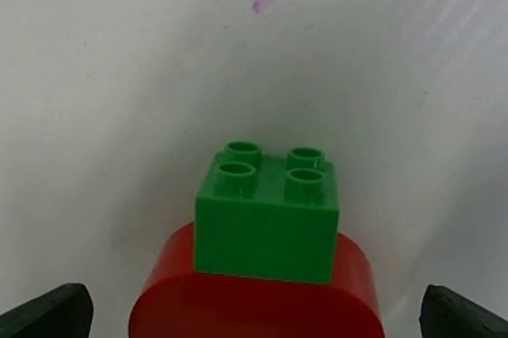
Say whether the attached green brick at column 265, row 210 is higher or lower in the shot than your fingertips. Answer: higher
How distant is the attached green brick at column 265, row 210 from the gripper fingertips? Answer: about 3.7cm
